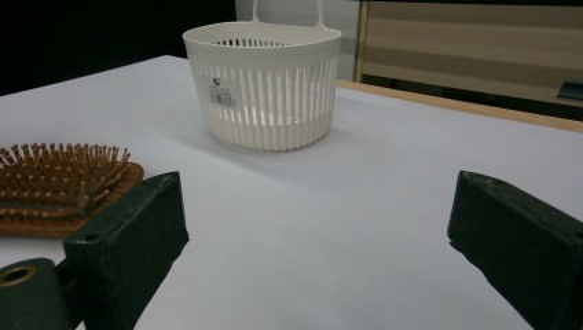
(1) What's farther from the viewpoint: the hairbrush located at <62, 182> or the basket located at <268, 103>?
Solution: the basket
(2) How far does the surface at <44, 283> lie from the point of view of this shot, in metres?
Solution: 0.053 metres
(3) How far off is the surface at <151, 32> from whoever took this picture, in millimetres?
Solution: 1413 millimetres
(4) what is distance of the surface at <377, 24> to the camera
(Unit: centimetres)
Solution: 133.4 centimetres
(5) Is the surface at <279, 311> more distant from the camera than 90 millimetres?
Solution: yes
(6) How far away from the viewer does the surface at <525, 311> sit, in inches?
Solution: 2.8 inches
